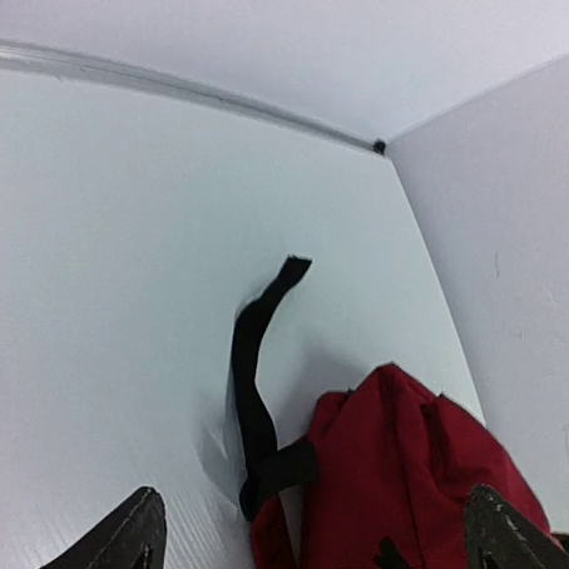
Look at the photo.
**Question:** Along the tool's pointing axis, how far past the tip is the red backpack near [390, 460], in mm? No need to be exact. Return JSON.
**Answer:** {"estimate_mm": 140}

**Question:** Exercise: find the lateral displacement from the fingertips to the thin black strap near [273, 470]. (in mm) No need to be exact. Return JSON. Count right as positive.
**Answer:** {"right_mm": -34}

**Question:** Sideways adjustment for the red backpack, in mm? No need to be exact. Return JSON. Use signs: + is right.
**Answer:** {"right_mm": 48}

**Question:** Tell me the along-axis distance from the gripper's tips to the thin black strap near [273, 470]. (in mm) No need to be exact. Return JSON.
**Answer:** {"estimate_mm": 142}

